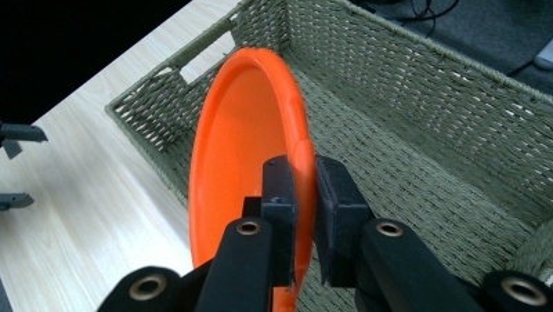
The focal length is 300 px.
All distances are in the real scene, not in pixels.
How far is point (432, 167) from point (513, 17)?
1279 mm

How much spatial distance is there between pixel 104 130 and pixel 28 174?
0.132 meters

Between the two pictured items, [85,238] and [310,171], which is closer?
[310,171]

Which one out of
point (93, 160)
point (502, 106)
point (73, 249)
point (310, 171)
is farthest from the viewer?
point (93, 160)

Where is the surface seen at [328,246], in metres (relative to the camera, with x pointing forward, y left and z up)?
(0.075, -0.013, -0.023)

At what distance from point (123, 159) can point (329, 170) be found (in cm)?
40.9

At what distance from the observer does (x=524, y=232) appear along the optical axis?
297mm

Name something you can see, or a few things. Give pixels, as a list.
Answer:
- orange plate (246, 145)

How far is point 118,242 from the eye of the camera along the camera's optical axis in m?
0.372

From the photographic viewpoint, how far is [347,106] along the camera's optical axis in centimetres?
39.3

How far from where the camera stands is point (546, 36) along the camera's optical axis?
113.6 cm

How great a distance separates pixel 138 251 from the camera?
0.362 meters

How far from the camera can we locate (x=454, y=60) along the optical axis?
268mm

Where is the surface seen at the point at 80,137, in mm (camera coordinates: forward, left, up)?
(460, 305, 29)

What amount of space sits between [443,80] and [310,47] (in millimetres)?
189

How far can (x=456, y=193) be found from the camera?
1.061 feet

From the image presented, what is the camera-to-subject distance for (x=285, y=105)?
0.321 ft

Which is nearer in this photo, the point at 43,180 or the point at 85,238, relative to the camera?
the point at 85,238
